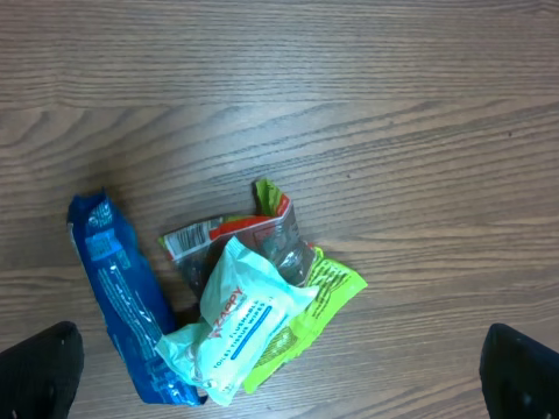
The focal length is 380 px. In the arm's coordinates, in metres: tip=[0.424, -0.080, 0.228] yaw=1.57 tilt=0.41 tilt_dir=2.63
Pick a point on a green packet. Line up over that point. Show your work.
Green packet: pixel (338, 281)
Where the gripper would land: (220, 227)
Gap right in the image: about 0.103 m
Gap up in the image: about -0.053 m
Image right, in the arm's axes = (cos(yaw), sin(yaw)) = (cos(1.57), sin(1.57)) = (0.001, 1.000)
Image up, in the arm's axes = (-sin(yaw), cos(yaw)) = (-1.000, 0.001)
Move = gap right * image right + gap up * image up = 0.103 * (0.001, 1.000) + (-0.053) * (-1.000, 0.001) = (0.053, 0.103) m
Goal = tip + move = (0.424, -0.080) + (0.053, 0.103) = (0.477, 0.023) m
Length of the move = sqrt(0.053^2 + 0.103^2) = 0.116 m
Lined up before moving (within 0.02 m)? 0.116 >= 0.02, so no
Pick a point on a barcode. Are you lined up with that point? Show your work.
Barcode: pixel (188, 239)
Where the gripper would land: (220, 227)
Gap right in the image: about -0.025 m
Gap up in the image: about -0.012 m
Image right, in the arm's axes = (cos(yaw), sin(yaw)) = (cos(1.57), sin(1.57)) = (0.001, 1.000)
Image up, in the arm's axes = (-sin(yaw), cos(yaw)) = (-1.000, 0.001)
Move = gap right * image right + gap up * image up = -0.025 * (0.001, 1.000) + (-0.012) * (-1.000, 0.001) = (0.012, -0.025) m
Goal = tip + move = (0.424, -0.080) + (0.012, -0.025) = (0.436, -0.105) m
Length of the move = sqrt(0.012^2 + (-0.025)^2) = 0.028 m
Lined up (within 0.02 m)? 0.028 >= 0.02, so no
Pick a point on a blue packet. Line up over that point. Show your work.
Blue packet: pixel (136, 310)
Where the gripper would land: (220, 227)
Gap right in the image: about -0.063 m
Gap up in the image: about -0.062 m
Image right, in the arm's axes = (cos(yaw), sin(yaw)) = (cos(1.57), sin(1.57)) = (0.001, 1.000)
Image up, in the arm's axes = (-sin(yaw), cos(yaw)) = (-1.000, 0.001)
Move = gap right * image right + gap up * image up = -0.063 * (0.001, 1.000) + (-0.062) * (-1.000, 0.001) = (0.062, -0.063) m
Goal = tip + move = (0.424, -0.080) + (0.062, -0.063) = (0.486, -0.143) m
Length of the move = sqrt(0.062^2 + (-0.063)^2) = 0.088 m
Lined up before moving (within 0.02 m)? 0.088 >= 0.02, so no
